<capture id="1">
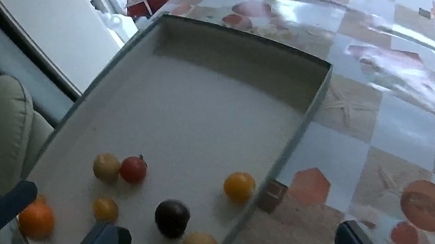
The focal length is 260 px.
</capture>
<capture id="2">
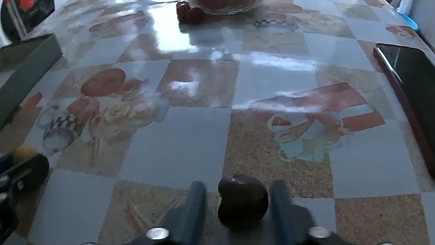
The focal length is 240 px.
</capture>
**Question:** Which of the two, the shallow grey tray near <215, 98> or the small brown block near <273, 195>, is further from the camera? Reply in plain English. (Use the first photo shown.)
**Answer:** Looks like the shallow grey tray.

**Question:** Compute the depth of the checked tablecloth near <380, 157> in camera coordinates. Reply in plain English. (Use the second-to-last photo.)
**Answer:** I'd say 19.1cm.

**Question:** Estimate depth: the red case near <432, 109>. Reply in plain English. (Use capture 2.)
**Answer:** That's 15.1cm.

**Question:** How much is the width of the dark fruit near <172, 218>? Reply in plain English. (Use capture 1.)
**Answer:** Roughly 2.6cm.

